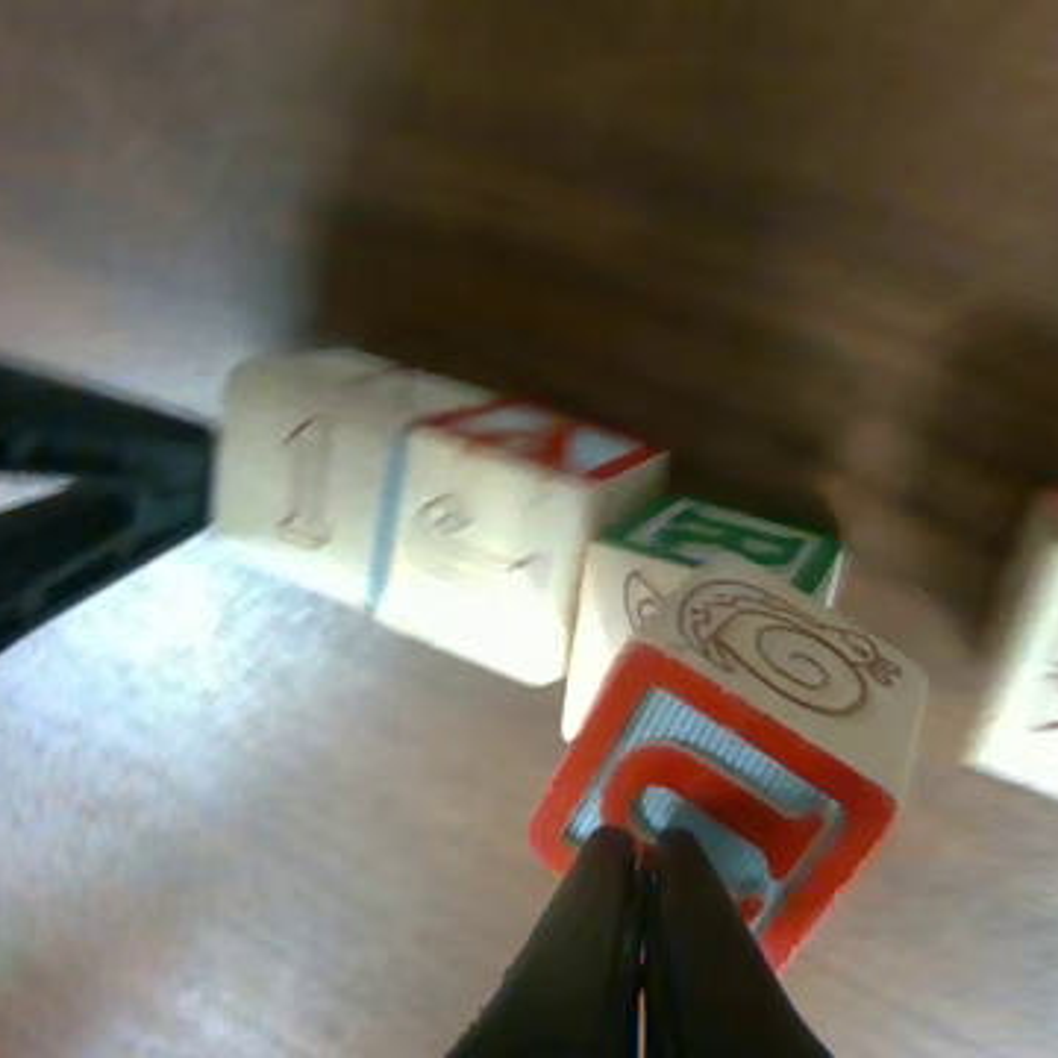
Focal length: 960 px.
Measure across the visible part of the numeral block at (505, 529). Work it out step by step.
Actual size ≈ 3.8 cm
Opposite edges: (453, 653), (554, 415)
Size in pixels = √((554 - 453)² + (653 - 415)²) = 259 px
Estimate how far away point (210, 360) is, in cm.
17.9
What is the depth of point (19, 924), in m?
0.24
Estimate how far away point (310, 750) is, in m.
0.19
